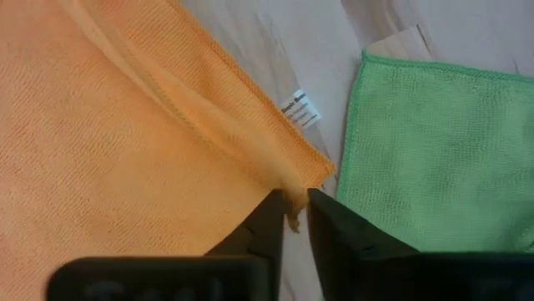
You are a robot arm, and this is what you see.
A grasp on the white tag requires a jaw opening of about 2.1 cm.
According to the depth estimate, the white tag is 16.6 cm from the camera.
